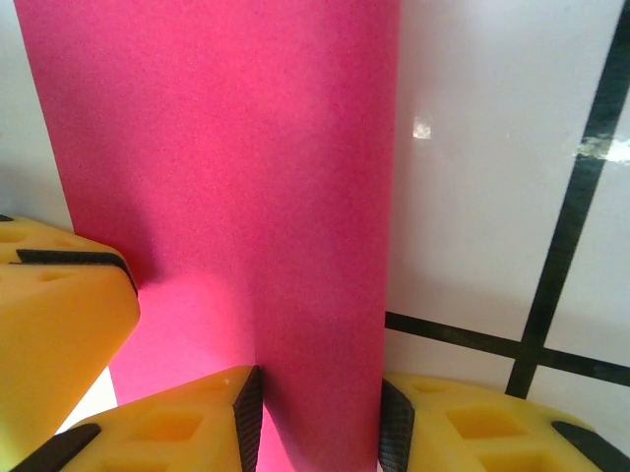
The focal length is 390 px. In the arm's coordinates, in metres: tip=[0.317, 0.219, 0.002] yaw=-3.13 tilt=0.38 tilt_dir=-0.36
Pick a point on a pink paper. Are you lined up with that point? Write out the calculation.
Pink paper: at (221, 130)
Going straight down, the gripper lands at: (323, 383)
Gap right in the image ≈ -0.015 m
Gap up in the image ≈ 0.059 m
Image right, in the arm's axes = (cos(yaw), sin(yaw)) = (cos(-3.13), sin(-3.13)) = (-1.000, -0.012)
Image up, in the arm's axes = (-sin(yaw), cos(yaw)) = (0.012, -1.000)
Move = gap right × image right + gap up × image up = -0.015 × (-1.000, -0.012) + 0.059 × (0.012, -1.000) = (0.016, -0.059) m
New position = tip + move = (0.317, 0.219) + (0.016, -0.059) = (0.333, 0.160) m
Length of the move = √(0.016² + (-0.059)²) = 0.061 m
Lined up (within 0.02 m)? 0.061 ≥ 0.02, so no
